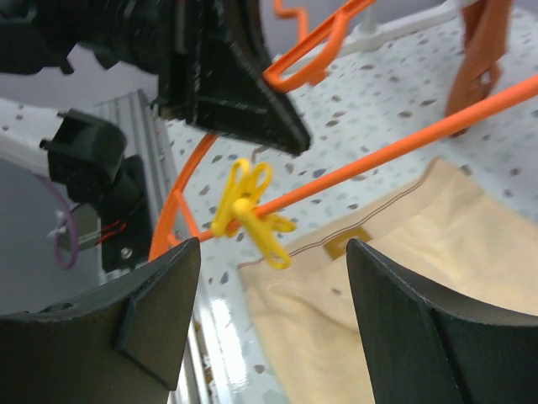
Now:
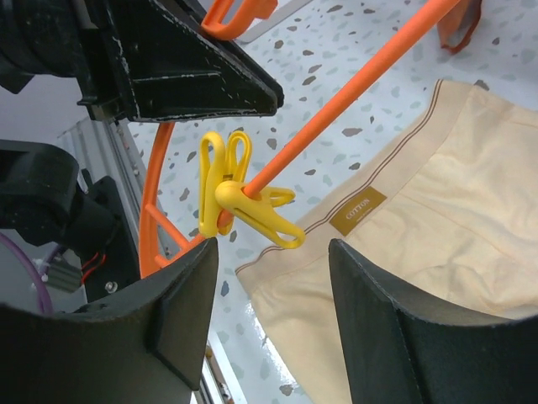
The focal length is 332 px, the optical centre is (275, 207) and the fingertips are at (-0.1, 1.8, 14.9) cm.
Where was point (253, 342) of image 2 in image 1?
[240, 326]
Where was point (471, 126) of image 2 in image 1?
[449, 200]
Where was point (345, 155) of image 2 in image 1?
[347, 195]
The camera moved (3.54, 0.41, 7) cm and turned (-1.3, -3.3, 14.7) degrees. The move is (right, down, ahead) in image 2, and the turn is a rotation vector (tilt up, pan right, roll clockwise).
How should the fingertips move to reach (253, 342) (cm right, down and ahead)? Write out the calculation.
In image 1: (240, 326)
Lens distortion: small
Without the rotation = (240, 326) rotated by (1.3, 3.3, -14.7) degrees = (289, 320)
Shift in x = 289 - 253 = 36 px
Pixels from centre = 289 - 275 = 14 px
Depth = (focal length * move right - pixels from centre * move ahead) / shift = (332 * 3.54 - 14 * 7) / 36 = (1175.28 - 98) / 36 = 1077.28 / 36 = 29.9 cm
Right of the camera = (x - centre x) * depth / focal length = (253 - 275) * 29.9 / 332 = -2.0 cm
Down from the camera = (y - centre y) * depth / focal length = (342 - 207) * 29.9 / 332 = 12.2 cm
From the fingertips = (right, down, depth) - fingertips = (-2.0, 12.2, 29.9) - (-0.1, 1.8, 14.9) = (-1.9, 10.4, 15.0) cm
Between the fingers? no
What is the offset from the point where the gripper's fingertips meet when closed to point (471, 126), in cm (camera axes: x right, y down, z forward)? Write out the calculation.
In image 1: (449, 200)
Lens distortion: small
Without the rotation = (449, 200) rotated by (1.3, 3.3, -14.7) degrees = (466, 144)
Shift in y = 144 - 126 = 18 px
Pixels from centre = 144 - 207 = -63 px
Depth = (focal length * move down - pixels from centre * move ahead) / shift = (332 * 0.41 - (-63) * 7) / 18 = (136.12 - (-441)) / 18 = 577.12 / 18 = 32.1 cm
Right of the camera: about 19.2 cm
Down from the camera: about -7.9 cm
From the fingertips = (right, down, depth) - fingertips = (19.2, -7.9, 32.1) - (-0.1, 1.8, 14.9) = (19.3, -9.7, 17.2) cm
Between the fingers? no
